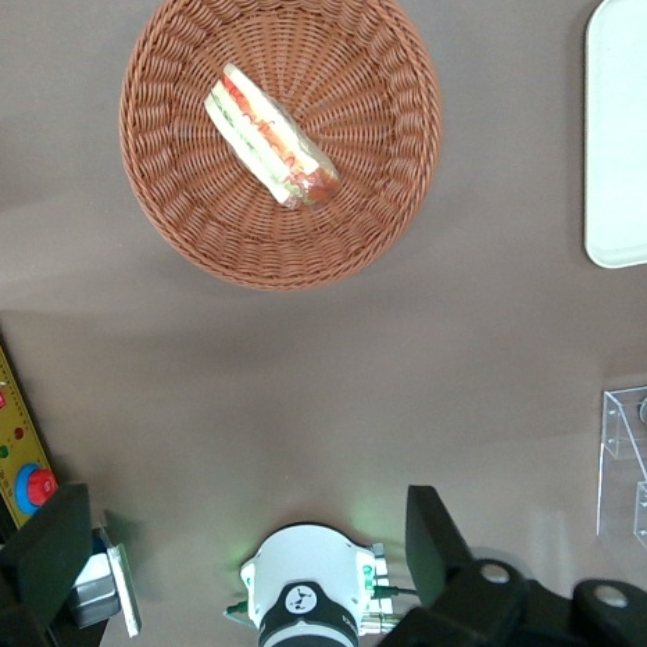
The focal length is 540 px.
Can you tell me the distance from the gripper's fingers to the basket at 179,217 (mm)? No need to be exact. Format: JSON -> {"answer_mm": 421}
What is the separation between the fingertips and the sandwich at 268,136 (mm)? No need to be exact. Format: JSON -> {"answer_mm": 353}
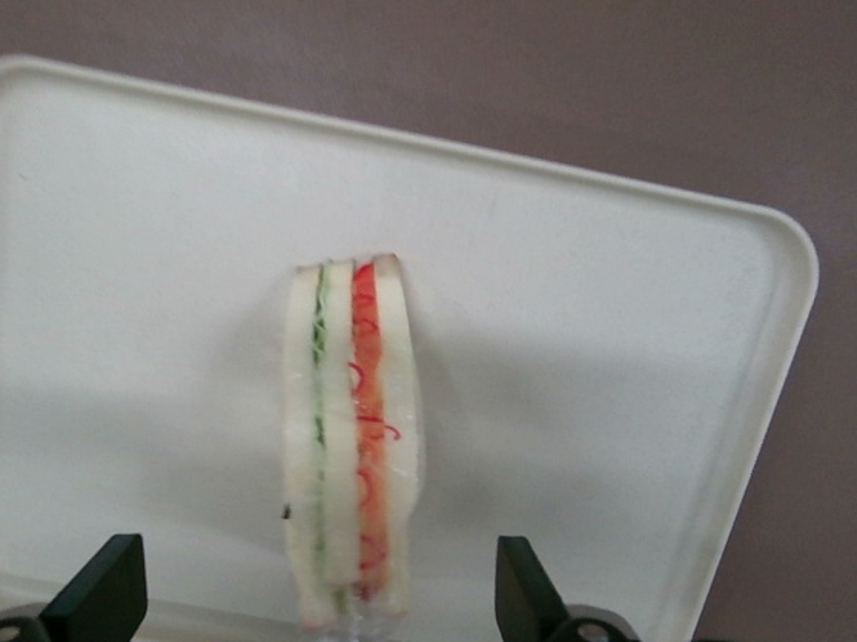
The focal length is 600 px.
Can you tell me the distance from the gripper's fingers to the sandwich at 354,440 (mm)? No need to be exact. Format: JSON -> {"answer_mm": 64}
What is the separation between the fingertips and the tray at 106,284 (mm)? No need to be exact. Format: JSON -> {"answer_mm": 175}
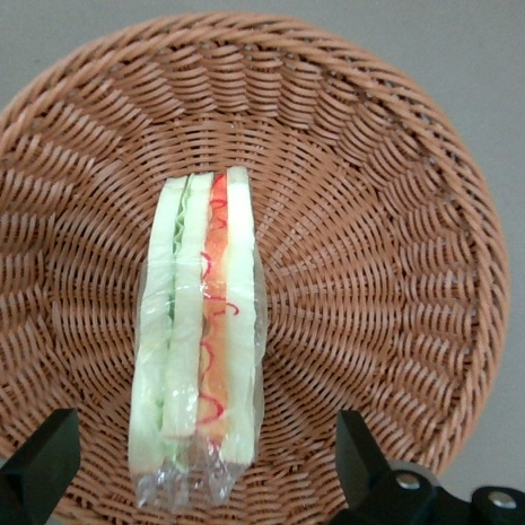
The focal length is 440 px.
Can you tell me the distance from the gripper's fingers to the sandwich at 198,338 (mm)? No need to be exact. Format: JSON -> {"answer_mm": 31}
What is the separation between the fingertips and the basket at 386,260 (mm)? No need to be exact. Format: JSON -> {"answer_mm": 152}
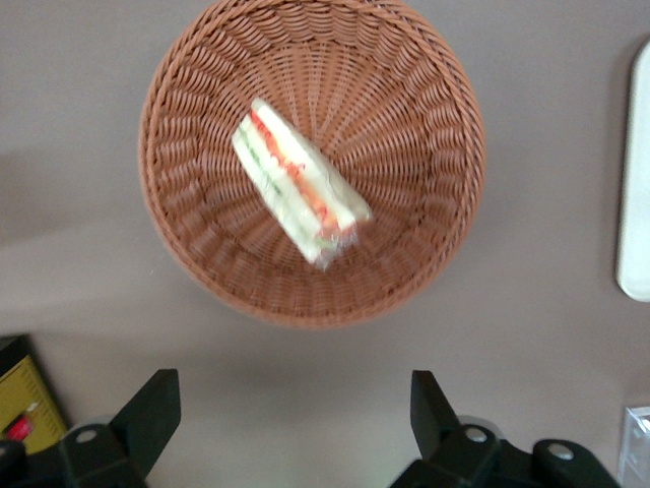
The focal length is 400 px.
Can you tell me the distance from the gripper's fingers to the sandwich at 296,194 (mm)? No need to be exact. Format: JSON -> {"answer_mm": 157}
What is the separation between the fingertips and the basket at 427,255 (mm)? No need to be exact. Format: JSON -> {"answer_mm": 234}
